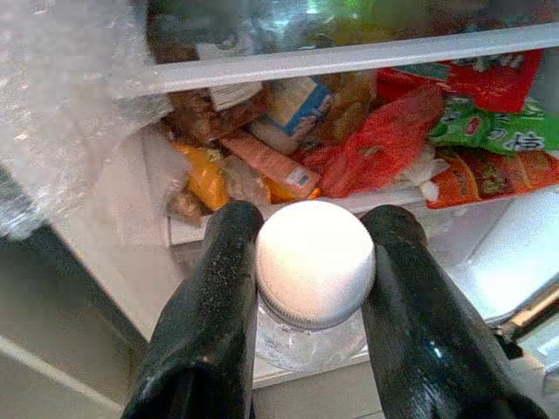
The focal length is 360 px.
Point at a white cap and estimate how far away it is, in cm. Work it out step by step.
Location: (314, 260)
Edges: (315, 201), (315, 329)
Span in pixels = 329 − 201 = 128 px
Actual span ≈ 3.0 cm
Depth = focal length × actual span ÷ span in pixels = 360 × 3.0 ÷ 128 = 8.4 cm
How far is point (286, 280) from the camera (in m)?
0.079
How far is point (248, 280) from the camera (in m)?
0.070
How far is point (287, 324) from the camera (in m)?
0.081
